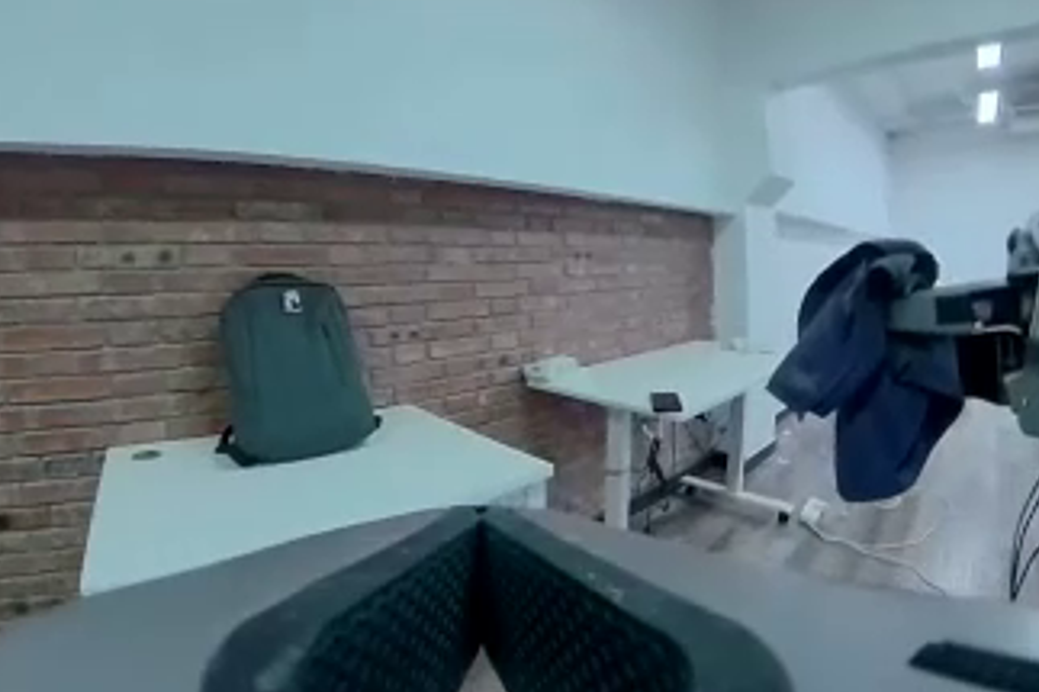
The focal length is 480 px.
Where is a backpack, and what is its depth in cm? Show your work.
Pixel: (294, 371)
Opposite edges: (226, 370), (361, 370)
Apparent size = 361 - 226 = 135 px
Real size ~ 28.6 cm
Depth = focal length * real size / apparent size = 480 * 28.6 / 135 = 101.7 cm
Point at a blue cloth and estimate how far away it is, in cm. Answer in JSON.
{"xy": [889, 387], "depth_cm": 29.1}
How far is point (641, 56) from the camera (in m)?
1.83
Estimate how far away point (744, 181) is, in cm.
226.3
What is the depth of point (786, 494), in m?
2.00
